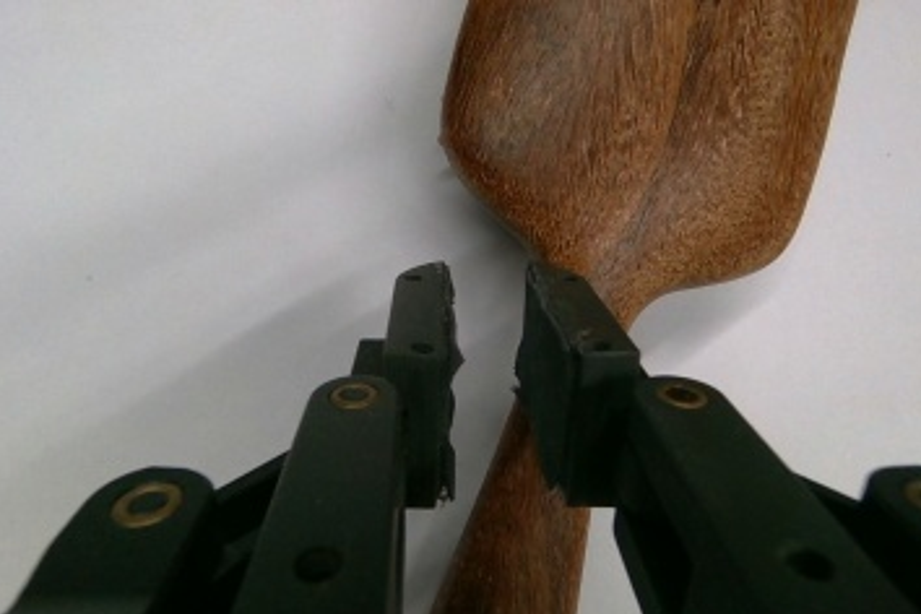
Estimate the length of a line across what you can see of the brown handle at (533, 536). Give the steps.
True size ≈ 2.3 cm
Edges: (471, 512), (582, 556)
Size in the image = √((582 − 471)² + (556 − 512)²) = 119 px
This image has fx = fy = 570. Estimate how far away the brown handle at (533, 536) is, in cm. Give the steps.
Depth = focal length × true size / size in the image = 570 × 2.3 / 119 = 11.0 cm
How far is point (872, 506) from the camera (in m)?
0.061
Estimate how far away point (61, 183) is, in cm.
13.0
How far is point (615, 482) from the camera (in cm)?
8.1
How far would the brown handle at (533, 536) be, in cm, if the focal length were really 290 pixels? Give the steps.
Depth = focal length × true size / size in the image = 290 × 2.3 / 119 = 5.6 cm
